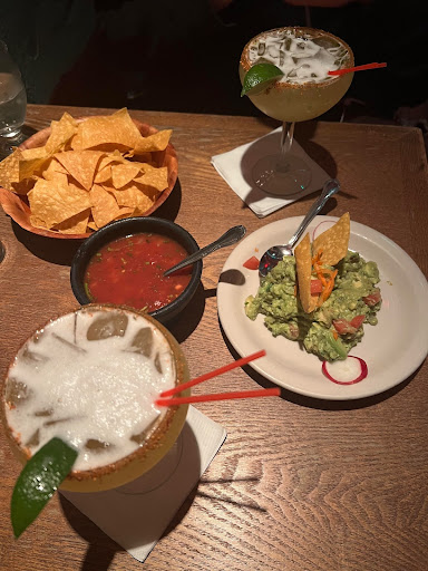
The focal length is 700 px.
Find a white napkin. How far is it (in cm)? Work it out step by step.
Location: (154, 490)
Edge pixels: (106, 533), (221, 426)
Size in the image = √((221 - 106)² + (533 - 426)²) = 157 px
Real size ≈ 11.4 cm
Depth = focal length · real size / size in the image = 700 · 11.4 / 157 = 50.8 cm
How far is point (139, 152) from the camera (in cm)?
68.8
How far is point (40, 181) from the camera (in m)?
0.648
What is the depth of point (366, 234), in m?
0.637
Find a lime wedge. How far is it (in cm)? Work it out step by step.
Location: (39, 482)
Edge pixels: (13, 532), (64, 442)
Size in the image = √((64 - 13)² + (532 - 442)²) = 103 px
Real size ≈ 6.0 cm
Depth = focal length · real size / size in the image = 700 · 6.0 / 103 = 40.8 cm
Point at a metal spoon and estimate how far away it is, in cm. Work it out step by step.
Location: (288, 248)
Edge pixels: (260, 276), (338, 181)
Size in the image = √((338 - 260)² + (276 - 181)²) = 123 px
Real size ≈ 11.0 cm
Depth = focal length · real size / size in the image = 700 · 11.0 / 123 = 62.6 cm
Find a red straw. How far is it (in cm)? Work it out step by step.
Location: (219, 397)
Edge pixels: (155, 403), (280, 390)
Size in the image = √((280 - 155)² + (403 - 390)²) = 126 px
Real size ≈ 7.5 cm
Depth = focal length · real size / size in the image = 700 · 7.5 / 126 = 41.7 cm
